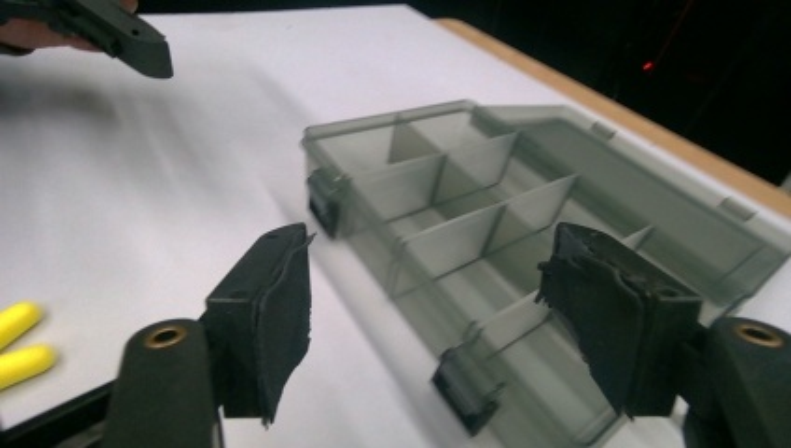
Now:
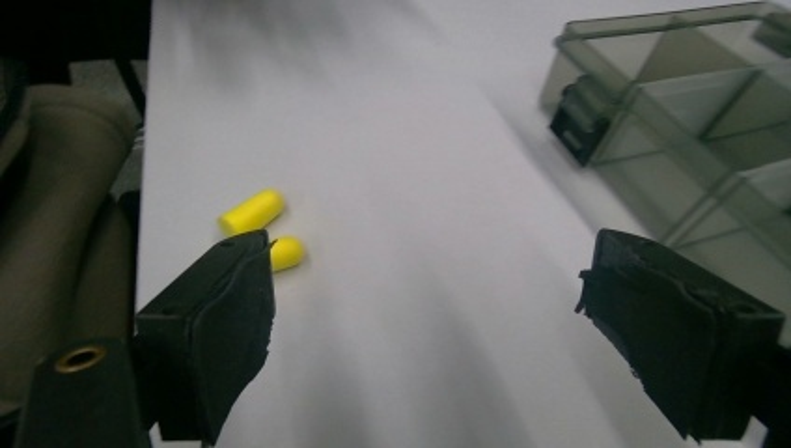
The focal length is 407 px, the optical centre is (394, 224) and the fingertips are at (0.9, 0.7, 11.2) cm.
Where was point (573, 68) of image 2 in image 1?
[313, 162]
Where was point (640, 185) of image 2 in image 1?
[378, 248]
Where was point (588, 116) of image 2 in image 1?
[322, 201]
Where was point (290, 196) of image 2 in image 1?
[50, 304]
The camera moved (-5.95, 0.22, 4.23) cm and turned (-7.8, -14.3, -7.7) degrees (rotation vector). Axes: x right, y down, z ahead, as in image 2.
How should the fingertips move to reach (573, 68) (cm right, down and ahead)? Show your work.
In image 1: (313, 162)
Lens distortion: small
With the camera's turn undone = (313, 162) rotated by (7.8, 14.3, 7.7) degrees = (428, 101)
Disparity in x = 428 - 573 = -145 px
Pixels from centre = 428 - 394 = 34 px
Depth = (focal length * move right - pixels from centre * move ahead) / disparity = (407 * (-5.95) - 34 * 4.23) / (-145) = (-2421.65 - 143.82) / (-145) = -2565.47 / (-145) = 17.7 cm
Right of the camera = (x - centre x) * depth / focal length = (573 - 394) * 17.7 / 407 = 7.8 cm
Down from the camera = (y - centre y) * depth / focal length = (68 - 224) * 17.7 / 407 = -6.8 cm
From the fingertips = (right, down, depth) - fingertips = (7.8, -6.8, 17.7) - (0.9, 0.7, 11.2) = (6.9, -7.5, 6.5) cm
Would closing now pinch that exact spot? no
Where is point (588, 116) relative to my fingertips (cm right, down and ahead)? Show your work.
In image 1: (322, 201)
Lens distortion: small
With the camera's turn undone = (322, 201) rotated by (7.8, 14.3, 7.7) degrees = (431, 142)
Disparity in x = 431 - 588 = -157 px
Pixels from centre = 431 - 394 = 37 px
Depth = (focal length * move right - pixels from centre * move ahead) / disparity = (407 * (-5.95) - 37 * 4.23) / (-157) = (-2421.65 - 156.51) / (-157) = -2578.16 / (-157) = 16.4 cm
Right of the camera = (x - centre x) * depth / focal length = (588 - 394) * 16.4 / 407 = 7.8 cm
Down from the camera = (y - centre y) * depth / focal length = (116 - 224) * 16.4 / 407 = -4.4 cm
From the fingertips = (right, down, depth) - fingertips = (7.8, -4.4, 16.4) - (0.9, 0.7, 11.2) = (6.9, -5.1, 5.2) cm
Would closing now pinch that exact spot? no
